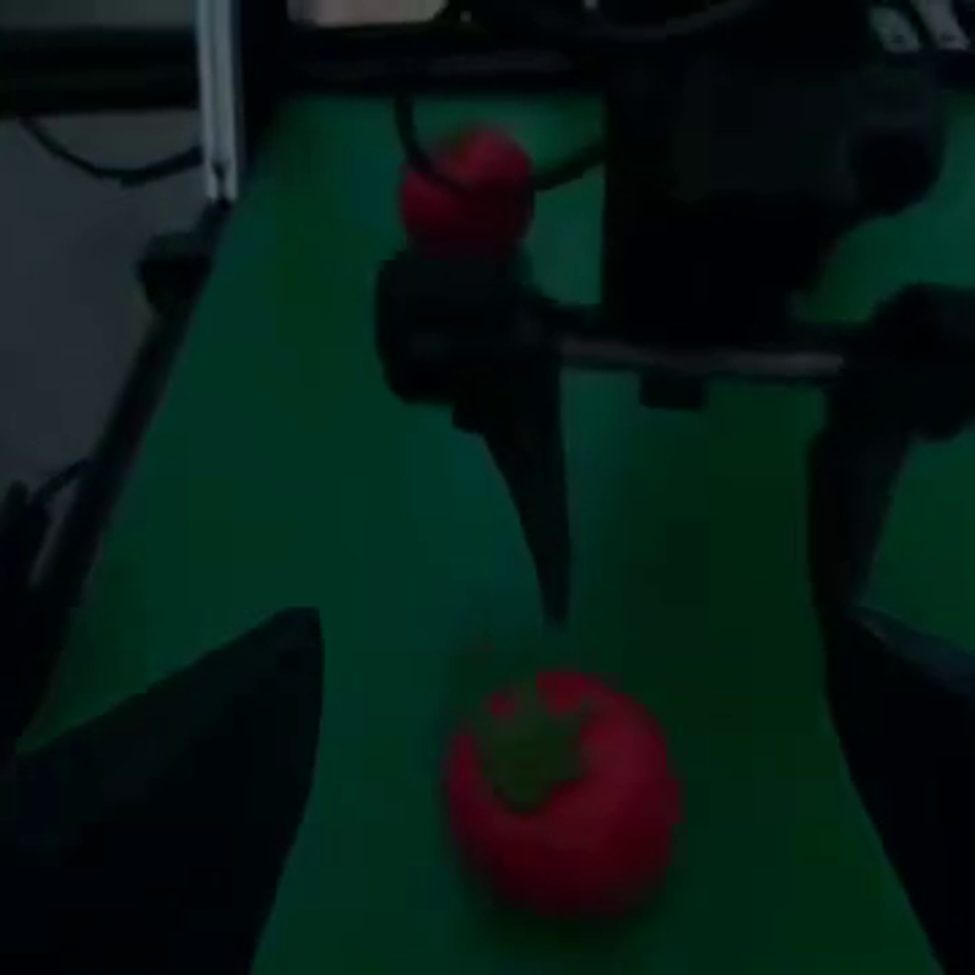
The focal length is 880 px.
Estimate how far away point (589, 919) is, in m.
0.27
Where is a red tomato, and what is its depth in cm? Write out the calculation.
Pixel: (561, 786)
Opposite edges: (525, 688), (600, 911)
Size in the image = sqrt((600 - 525)^2 + (911 - 688)^2) = 235 px
Actual size: about 6.3 cm
Distance from the camera = focal length * actual size / size in the image = 880 * 6.3 / 235 = 23.6 cm
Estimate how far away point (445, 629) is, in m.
0.33
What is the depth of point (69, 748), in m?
0.07
